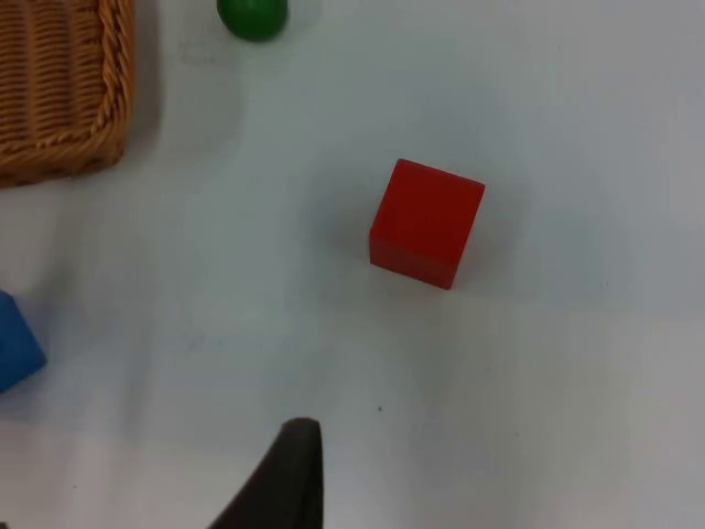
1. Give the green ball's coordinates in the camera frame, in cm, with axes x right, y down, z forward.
(-5.7, -16.1, 41.5)
